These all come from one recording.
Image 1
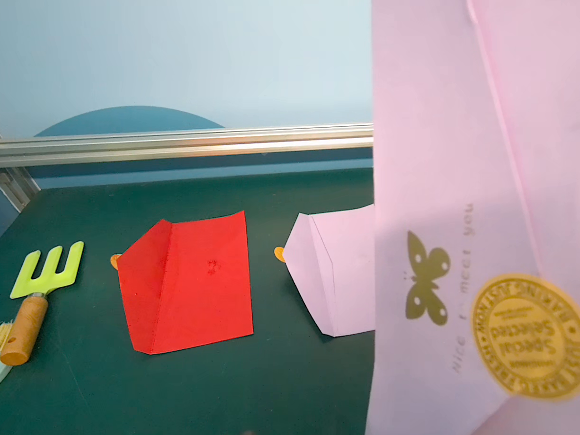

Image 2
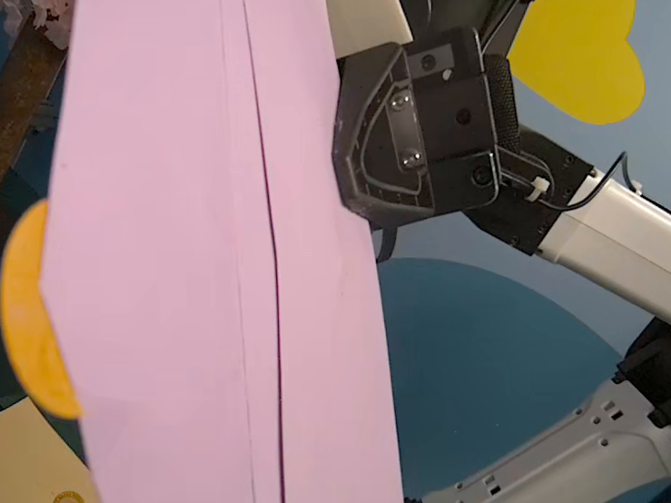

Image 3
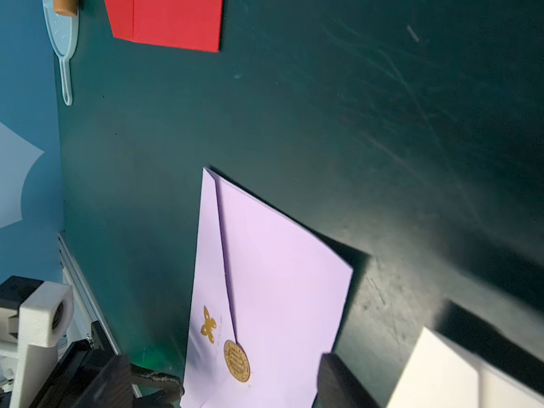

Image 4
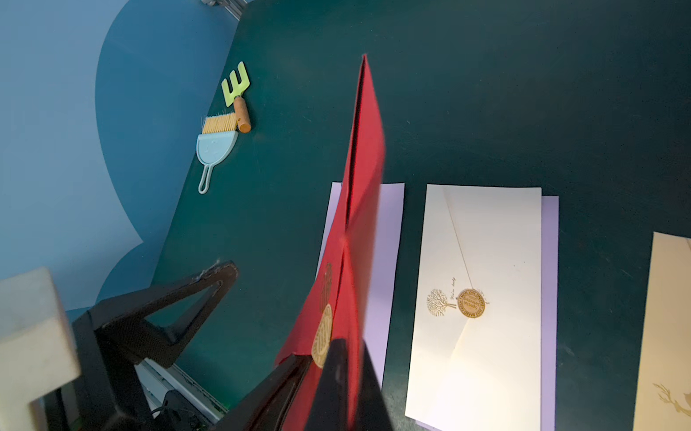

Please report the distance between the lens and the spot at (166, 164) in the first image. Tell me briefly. Depth: 598 mm.
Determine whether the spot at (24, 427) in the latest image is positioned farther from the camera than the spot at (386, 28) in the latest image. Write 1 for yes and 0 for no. 0
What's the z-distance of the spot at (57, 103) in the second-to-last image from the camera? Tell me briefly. It's about 441 mm away.
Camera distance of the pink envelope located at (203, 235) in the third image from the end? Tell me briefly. It's 94 mm away.
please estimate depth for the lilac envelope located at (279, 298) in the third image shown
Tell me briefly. I'd say 173 mm.
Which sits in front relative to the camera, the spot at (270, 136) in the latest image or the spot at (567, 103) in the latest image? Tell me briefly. The spot at (567, 103) in the latest image is closer.
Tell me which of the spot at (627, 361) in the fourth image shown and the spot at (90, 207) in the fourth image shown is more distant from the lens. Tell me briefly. Probably the spot at (90, 207) in the fourth image shown.
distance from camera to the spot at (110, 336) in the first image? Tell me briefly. 384 mm, roughly.
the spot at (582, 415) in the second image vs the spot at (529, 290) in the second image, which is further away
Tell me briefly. The spot at (529, 290) in the second image.
